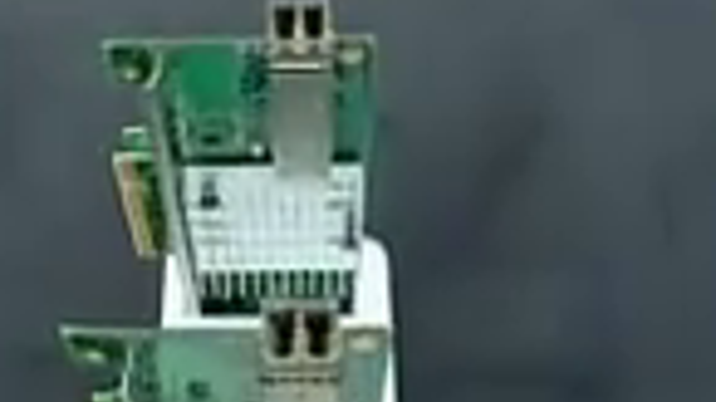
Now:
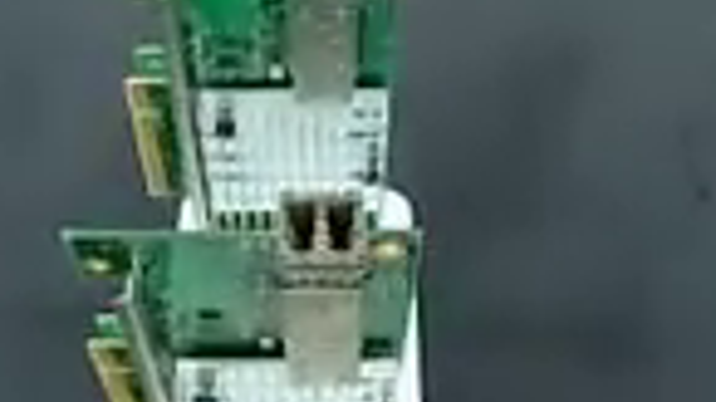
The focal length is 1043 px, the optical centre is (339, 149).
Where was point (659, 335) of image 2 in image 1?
[628, 379]
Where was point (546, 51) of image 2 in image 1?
[521, 97]
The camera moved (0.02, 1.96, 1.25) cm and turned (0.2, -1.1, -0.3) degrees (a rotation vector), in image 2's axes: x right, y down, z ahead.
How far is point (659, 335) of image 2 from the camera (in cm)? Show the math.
In image 1: (628, 379)
Lens distortion: too large to triangulate
Estimated depth ≈ 32.7 cm
